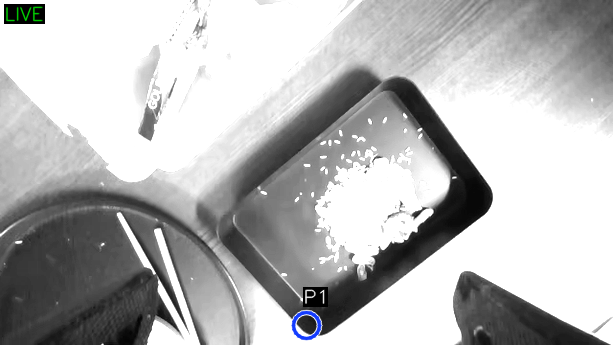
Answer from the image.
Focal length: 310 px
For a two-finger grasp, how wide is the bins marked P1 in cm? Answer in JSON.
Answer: {"answer_cm": 19.1}
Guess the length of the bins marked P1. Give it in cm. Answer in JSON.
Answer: {"answer_cm": 27.9}
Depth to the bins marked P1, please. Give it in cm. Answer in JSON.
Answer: {"answer_cm": 37.6}
